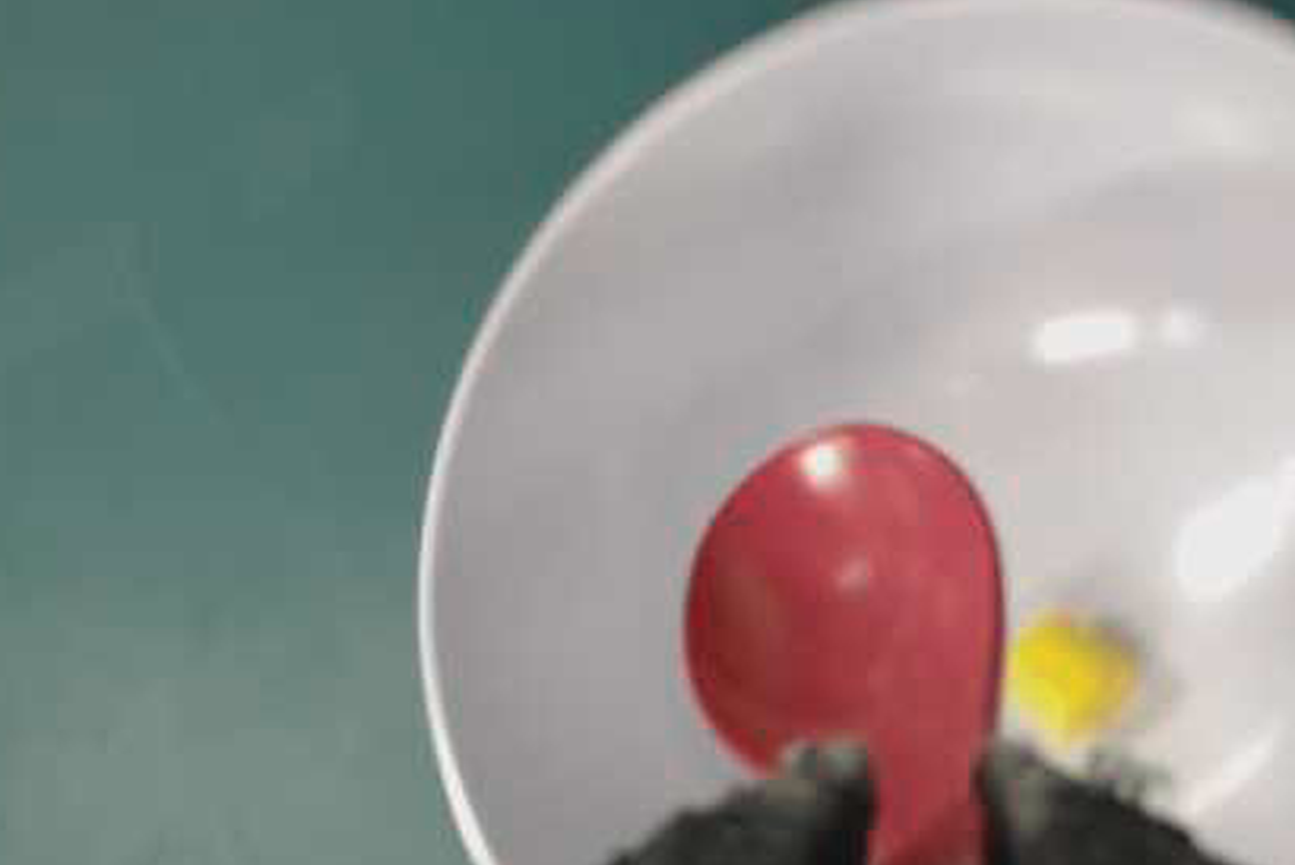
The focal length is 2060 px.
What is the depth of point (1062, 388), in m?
0.306
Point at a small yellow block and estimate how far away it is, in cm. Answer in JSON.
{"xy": [1071, 676], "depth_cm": 28.9}
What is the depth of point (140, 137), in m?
0.380
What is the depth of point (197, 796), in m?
0.361
